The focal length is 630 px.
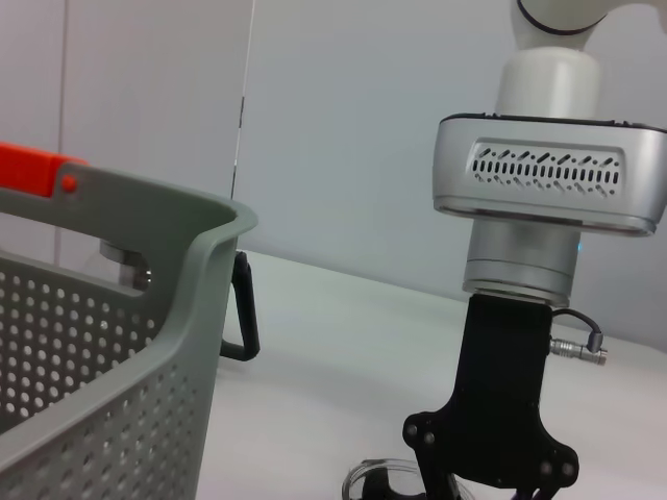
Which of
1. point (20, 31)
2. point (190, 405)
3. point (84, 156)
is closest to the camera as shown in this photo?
point (190, 405)

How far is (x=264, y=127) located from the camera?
34.21 inches

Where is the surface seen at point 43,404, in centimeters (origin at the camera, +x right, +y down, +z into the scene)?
(-16.6, 8.9, 37.7)

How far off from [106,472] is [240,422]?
0.261m

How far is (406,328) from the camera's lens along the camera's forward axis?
2.310 feet

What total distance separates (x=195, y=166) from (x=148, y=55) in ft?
0.794

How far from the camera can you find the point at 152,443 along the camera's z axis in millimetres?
245

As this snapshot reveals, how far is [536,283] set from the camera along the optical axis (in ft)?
1.057

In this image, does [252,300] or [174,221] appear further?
[252,300]

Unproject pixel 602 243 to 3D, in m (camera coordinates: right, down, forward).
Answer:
(0.337, -0.013, 0.781)

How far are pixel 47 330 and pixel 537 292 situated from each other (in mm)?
269

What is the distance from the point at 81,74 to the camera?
0.531 meters

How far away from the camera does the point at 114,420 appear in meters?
0.211

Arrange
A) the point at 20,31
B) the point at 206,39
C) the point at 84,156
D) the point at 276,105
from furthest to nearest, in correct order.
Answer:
the point at 276,105 → the point at 206,39 → the point at 84,156 → the point at 20,31

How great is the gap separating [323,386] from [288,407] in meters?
0.052

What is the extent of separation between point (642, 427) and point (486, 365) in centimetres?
32.5

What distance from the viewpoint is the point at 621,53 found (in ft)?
2.394

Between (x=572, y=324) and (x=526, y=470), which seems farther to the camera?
(x=572, y=324)

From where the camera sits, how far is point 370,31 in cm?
80.1

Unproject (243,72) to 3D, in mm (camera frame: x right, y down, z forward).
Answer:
(-111, -244, 854)

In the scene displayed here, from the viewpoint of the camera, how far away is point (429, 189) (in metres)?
0.822

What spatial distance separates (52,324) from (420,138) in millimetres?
560

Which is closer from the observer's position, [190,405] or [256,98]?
[190,405]
